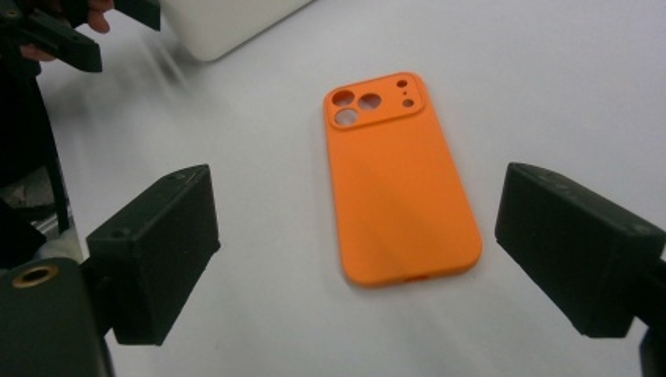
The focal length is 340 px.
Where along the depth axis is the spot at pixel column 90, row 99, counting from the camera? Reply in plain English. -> Approximately 13.7 in.
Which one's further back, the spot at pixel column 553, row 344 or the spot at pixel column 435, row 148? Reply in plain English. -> The spot at pixel column 435, row 148 is the more distant one.
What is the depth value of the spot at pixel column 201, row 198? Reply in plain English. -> It's roughly 3.5 in from the lens.
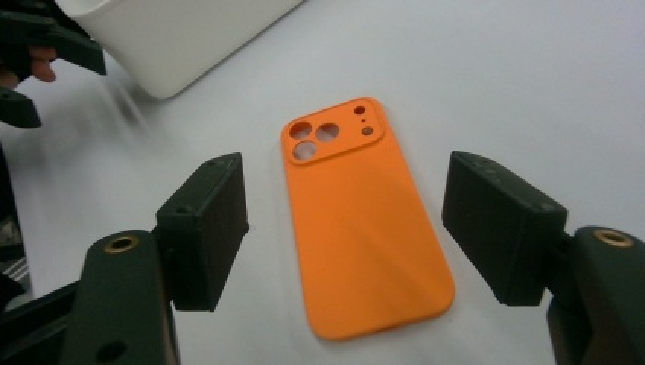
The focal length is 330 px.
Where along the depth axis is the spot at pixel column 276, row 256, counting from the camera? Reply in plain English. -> Approximately 7.7 in.
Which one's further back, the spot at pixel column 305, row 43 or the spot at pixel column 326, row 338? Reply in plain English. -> The spot at pixel column 305, row 43 is the more distant one.
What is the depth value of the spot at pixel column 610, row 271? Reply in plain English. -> It's roughly 2.3 in from the lens.
